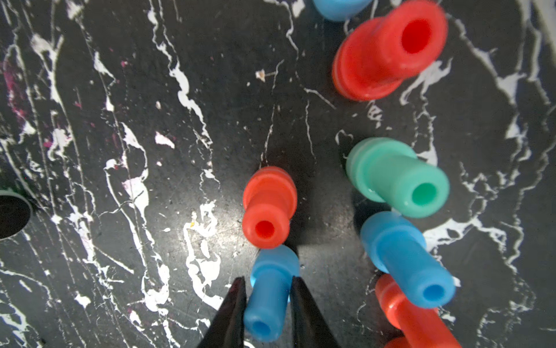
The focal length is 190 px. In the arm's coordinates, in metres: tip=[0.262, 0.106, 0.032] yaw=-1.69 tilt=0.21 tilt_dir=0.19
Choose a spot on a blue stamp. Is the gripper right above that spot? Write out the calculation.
Blue stamp: at (264, 304)
Going straight down, the gripper lands at: (271, 287)
Offset right in the image: about -0.002 m
Offset up in the image: about 0.008 m (measured parallel to the ground, though from here the point appears below the landing spot)
Image right, in the arm's axes = (cos(yaw), sin(yaw)) = (cos(-1.69), sin(-1.69)) = (-0.119, -0.993)
Image up, in the arm's axes = (-sin(yaw), cos(yaw)) = (0.993, -0.119)
Move = offset right * image right + offset up * image up = -0.002 * (-0.119, -0.993) + 0.008 * (0.993, -0.119) = (0.008, 0.001) m
New position = tip + move = (0.262, 0.106) + (0.008, 0.001) = (0.270, 0.107) m
Distance to move = sqrt(0.008^2 + 0.001^2) = 0.008 m
Lined up (within 0.02 m)? 0.008 < 0.02, so yes
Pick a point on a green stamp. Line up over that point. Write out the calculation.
Green stamp: at (397, 178)
Going straight down, the gripper lands at: (271, 287)
Offset right in the image: about 0.043 m
Offset up in the image: about 0.056 m
Image right, in the arm's axes = (cos(yaw), sin(yaw)) = (cos(-1.69), sin(-1.69)) = (-0.119, -0.993)
Image up, in the arm's axes = (-sin(yaw), cos(yaw)) = (0.993, -0.119)
Move = offset right * image right + offset up * image up = 0.043 * (-0.119, -0.993) + 0.056 * (0.993, -0.119) = (0.050, -0.049) m
New position = tip + move = (0.262, 0.106) + (0.050, -0.049) = (0.312, 0.057) m
Distance to move = sqrt(0.050^2 + (-0.049)^2) = 0.070 m
Lined up before the move (within 0.02 m)? 0.070 >= 0.02, so no
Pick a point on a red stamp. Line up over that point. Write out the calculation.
Red stamp: at (268, 207)
Going straight down, the gripper lands at: (271, 287)
Offset right in the image: about 0.000 m
Offset up in the image: about 0.045 m
Image right, in the arm's axes = (cos(yaw), sin(yaw)) = (cos(-1.69), sin(-1.69)) = (-0.119, -0.993)
Image up, in the arm's axes = (-sin(yaw), cos(yaw)) = (0.993, -0.119)
Move = offset right * image right + offset up * image up = 0.000 * (-0.119, -0.993) + 0.045 * (0.993, -0.119) = (0.045, -0.005) m
New position = tip + move = (0.262, 0.106) + (0.045, -0.005) = (0.307, 0.101) m
Distance to move = sqrt(0.045^2 + (-0.005)^2) = 0.045 m
Lined up before the move (within 0.02 m)? 0.045 >= 0.02, so no
